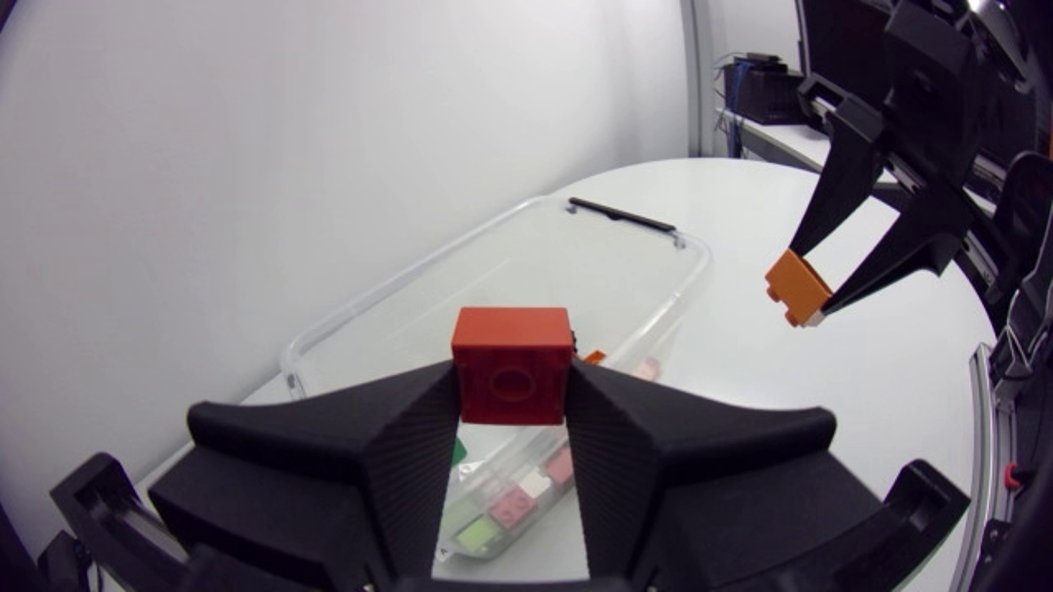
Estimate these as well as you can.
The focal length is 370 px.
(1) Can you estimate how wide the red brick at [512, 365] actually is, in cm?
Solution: 2.9 cm
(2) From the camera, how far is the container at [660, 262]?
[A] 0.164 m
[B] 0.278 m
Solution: B
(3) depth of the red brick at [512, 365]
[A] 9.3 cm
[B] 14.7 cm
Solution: A
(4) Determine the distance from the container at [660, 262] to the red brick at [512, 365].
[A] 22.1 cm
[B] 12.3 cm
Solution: A
